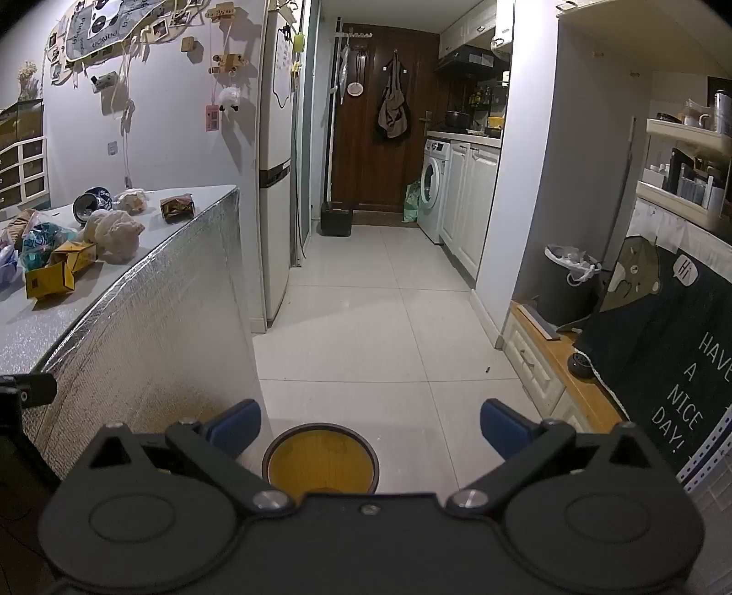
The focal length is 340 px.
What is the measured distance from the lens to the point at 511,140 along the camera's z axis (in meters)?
1.319

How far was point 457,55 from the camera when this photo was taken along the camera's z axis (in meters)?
2.001

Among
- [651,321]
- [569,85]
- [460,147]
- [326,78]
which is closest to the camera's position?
[651,321]

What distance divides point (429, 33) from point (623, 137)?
2.480 meters

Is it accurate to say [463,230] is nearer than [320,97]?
Yes

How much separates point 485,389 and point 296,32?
1.764 m

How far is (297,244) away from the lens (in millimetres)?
2028

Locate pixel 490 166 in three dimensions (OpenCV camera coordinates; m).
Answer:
(0.620, -0.802, 1.611)

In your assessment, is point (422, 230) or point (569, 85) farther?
point (422, 230)

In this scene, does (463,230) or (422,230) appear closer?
(463,230)

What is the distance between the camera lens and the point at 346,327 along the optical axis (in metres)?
1.584

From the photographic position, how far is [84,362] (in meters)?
0.206

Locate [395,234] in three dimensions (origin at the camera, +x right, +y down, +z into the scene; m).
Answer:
(0.178, -0.706, 2.820)

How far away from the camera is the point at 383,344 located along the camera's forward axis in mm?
1488

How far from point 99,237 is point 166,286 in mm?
110

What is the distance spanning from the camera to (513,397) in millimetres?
1240

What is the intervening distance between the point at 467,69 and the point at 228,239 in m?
2.746

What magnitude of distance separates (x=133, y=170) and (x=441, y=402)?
1532mm

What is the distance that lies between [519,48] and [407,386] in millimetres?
1593

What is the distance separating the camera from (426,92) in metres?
2.712

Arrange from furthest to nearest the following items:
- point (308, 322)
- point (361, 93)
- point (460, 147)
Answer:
point (361, 93) → point (460, 147) → point (308, 322)

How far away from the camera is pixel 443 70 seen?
2429mm

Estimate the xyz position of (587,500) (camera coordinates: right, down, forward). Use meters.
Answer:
(0.040, 0.034, 0.048)
